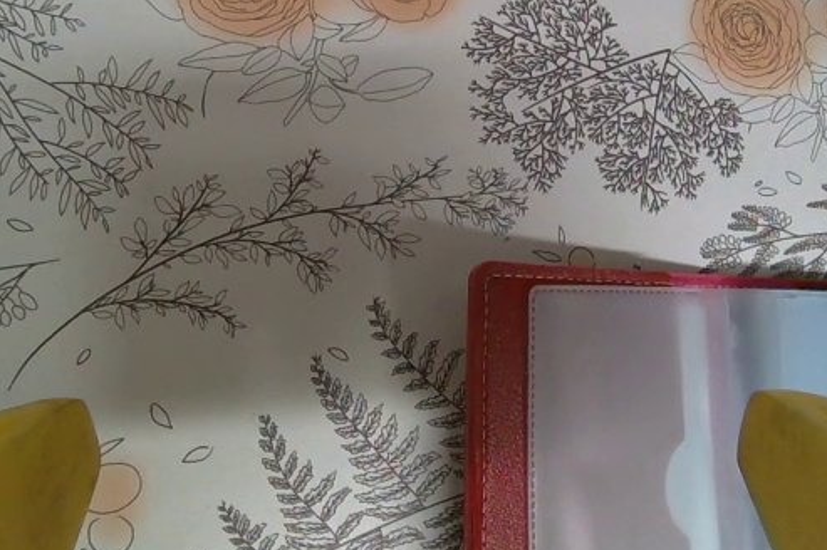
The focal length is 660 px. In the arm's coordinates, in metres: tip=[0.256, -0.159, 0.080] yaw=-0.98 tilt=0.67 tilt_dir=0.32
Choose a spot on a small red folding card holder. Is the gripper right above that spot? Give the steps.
Small red folding card holder: at (619, 490)
Going straight down, the gripper lands at: (359, 379)
Offset right in the image ~ 0.064 m
Offset up in the image ~ -0.028 m
Image right, in the arm's axes = (cos(yaw), sin(yaw)) = (cos(-0.98), sin(-0.98)) = (0.557, -0.830)
Image up, in the arm's axes = (-sin(yaw), cos(yaw)) = (0.830, 0.557)
Move = offset right * image right + offset up * image up = 0.064 * (0.557, -0.830) + (-0.028) * (0.830, 0.557) = (0.012, -0.069) m
Target = tip + move = (0.256, -0.159) + (0.012, -0.069) = (0.268, -0.228) m
Distance to move = sqrt(0.012**2 + (-0.069)**2) = 0.070 m
Lined up (within 0.02 m)? 0.070 >= 0.02, so no
